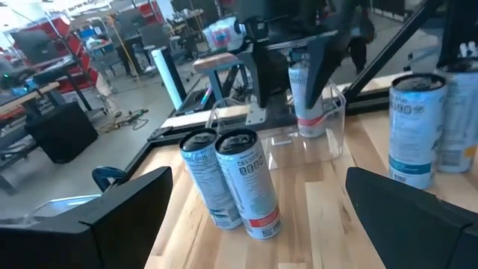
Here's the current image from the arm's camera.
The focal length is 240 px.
Question: Under 20in from my fingertips to the soda can at pixel 419,90?
Answer: yes

